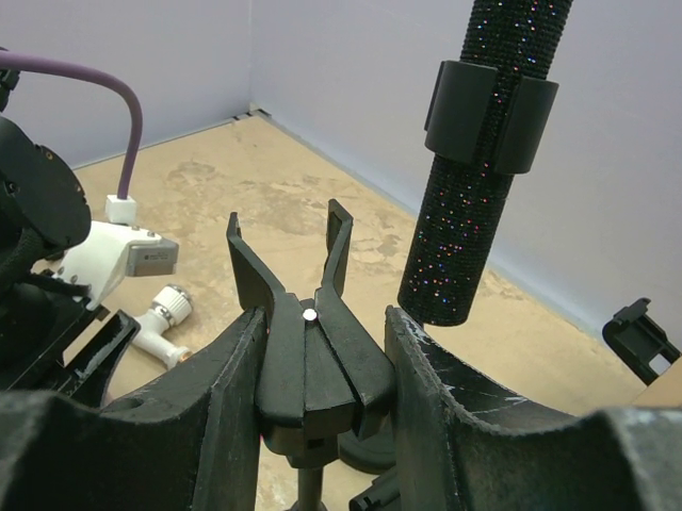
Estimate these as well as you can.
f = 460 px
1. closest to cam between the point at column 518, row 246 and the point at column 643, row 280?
The point at column 643, row 280, by the look of it.
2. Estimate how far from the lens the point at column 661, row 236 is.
The camera is 479mm from the point at column 661, row 236.
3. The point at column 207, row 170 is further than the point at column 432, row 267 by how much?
I'd say 478mm.
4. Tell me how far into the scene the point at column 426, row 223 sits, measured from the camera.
Close to 226mm.
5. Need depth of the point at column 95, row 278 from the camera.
The camera is 308mm from the point at column 95, row 278.
